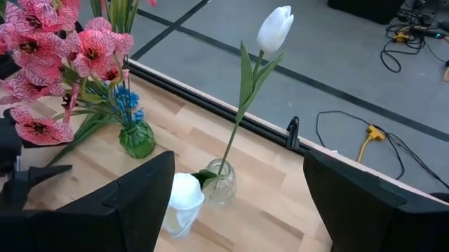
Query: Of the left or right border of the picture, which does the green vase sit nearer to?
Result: Left
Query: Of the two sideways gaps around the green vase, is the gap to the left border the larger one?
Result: No
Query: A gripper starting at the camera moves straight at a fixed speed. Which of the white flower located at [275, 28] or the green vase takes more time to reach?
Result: The green vase
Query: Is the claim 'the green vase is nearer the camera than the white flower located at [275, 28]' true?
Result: No
